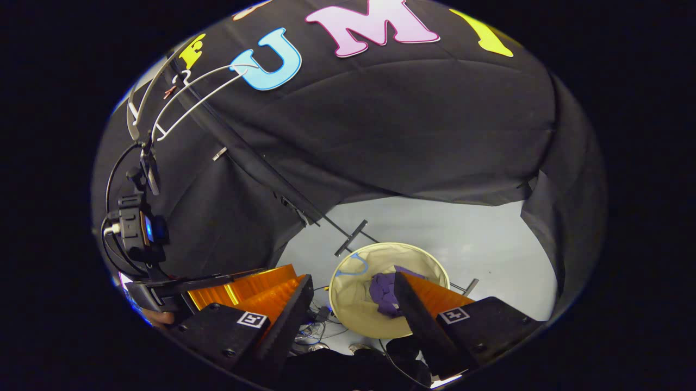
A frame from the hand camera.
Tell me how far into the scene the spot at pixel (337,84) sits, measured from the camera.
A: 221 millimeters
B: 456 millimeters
B: 456 millimeters
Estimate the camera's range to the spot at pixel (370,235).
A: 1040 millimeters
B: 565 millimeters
A: 1040 millimeters
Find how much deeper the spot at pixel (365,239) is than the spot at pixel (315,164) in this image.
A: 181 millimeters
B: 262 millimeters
A: 181 millimeters
